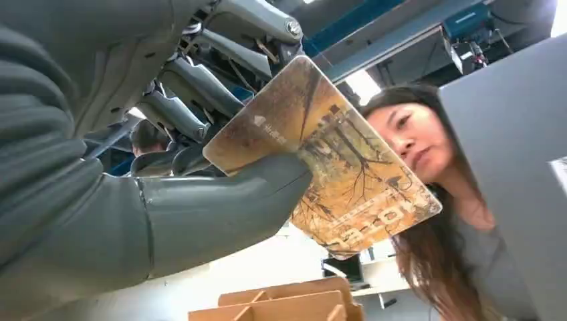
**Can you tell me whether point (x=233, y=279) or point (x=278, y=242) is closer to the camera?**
Point (x=233, y=279)

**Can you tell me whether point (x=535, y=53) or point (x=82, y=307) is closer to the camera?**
Point (x=535, y=53)

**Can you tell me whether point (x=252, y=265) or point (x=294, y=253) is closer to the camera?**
Point (x=252, y=265)

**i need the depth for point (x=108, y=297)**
101.4 cm

